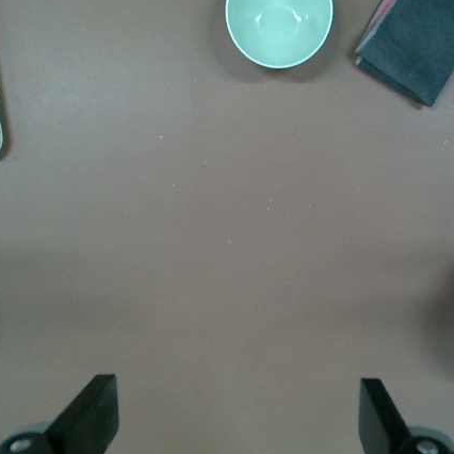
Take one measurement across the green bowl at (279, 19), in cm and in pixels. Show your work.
Physical span ≈ 12.1 cm
Edges: (227, 23), (330, 23)
Span in the image = 330 − 227 = 103 px
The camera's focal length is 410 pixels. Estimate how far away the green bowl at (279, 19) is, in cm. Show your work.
Distance from the camera = focal length × physical span ÷ span in the image = 410 × 12.1 ÷ 103 = 48.2 cm
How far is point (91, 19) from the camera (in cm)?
51.1
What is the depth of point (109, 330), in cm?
59.8
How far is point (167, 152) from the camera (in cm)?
54.4
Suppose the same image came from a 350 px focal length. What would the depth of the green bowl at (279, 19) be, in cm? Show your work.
Distance from the camera = focal length × physical span ÷ span in the image = 350 × 12.1 ÷ 103 = 41.1 cm
